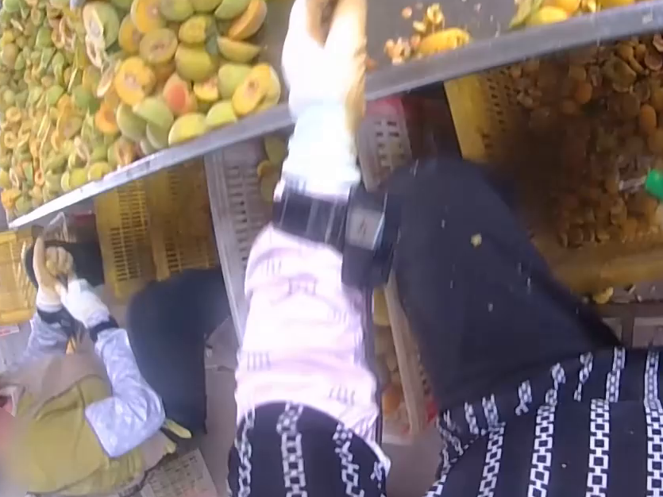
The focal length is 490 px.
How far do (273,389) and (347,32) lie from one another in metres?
0.254

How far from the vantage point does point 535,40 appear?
313 mm

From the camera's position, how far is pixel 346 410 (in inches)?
12.02

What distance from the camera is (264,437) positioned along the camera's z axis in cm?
27.9

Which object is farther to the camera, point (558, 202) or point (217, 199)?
point (217, 199)

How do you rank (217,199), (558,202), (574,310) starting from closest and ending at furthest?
(574,310), (558,202), (217,199)

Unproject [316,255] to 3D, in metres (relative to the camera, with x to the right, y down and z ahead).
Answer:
(-0.010, 0.005, 0.336)

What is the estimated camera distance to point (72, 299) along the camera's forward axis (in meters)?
0.974

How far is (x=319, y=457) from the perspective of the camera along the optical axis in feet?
0.858

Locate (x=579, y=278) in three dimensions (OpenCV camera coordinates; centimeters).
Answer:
(26.6, 3.7, 47.8)

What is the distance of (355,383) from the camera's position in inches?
12.69

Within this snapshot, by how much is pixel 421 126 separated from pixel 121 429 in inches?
30.91

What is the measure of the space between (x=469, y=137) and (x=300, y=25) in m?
0.281

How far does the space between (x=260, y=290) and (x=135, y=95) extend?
0.412 meters

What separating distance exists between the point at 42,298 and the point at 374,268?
3.407ft

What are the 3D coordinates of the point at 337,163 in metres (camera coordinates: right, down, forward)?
(0.004, -0.061, 0.350)

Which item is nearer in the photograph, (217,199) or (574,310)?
(574,310)

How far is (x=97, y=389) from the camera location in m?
0.920

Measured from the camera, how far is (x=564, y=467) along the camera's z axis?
8.93 inches

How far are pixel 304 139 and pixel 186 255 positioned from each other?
997mm

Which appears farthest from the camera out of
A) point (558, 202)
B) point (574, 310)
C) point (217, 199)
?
point (217, 199)

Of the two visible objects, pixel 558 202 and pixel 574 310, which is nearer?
pixel 574 310

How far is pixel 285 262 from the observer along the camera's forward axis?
0.341 metres
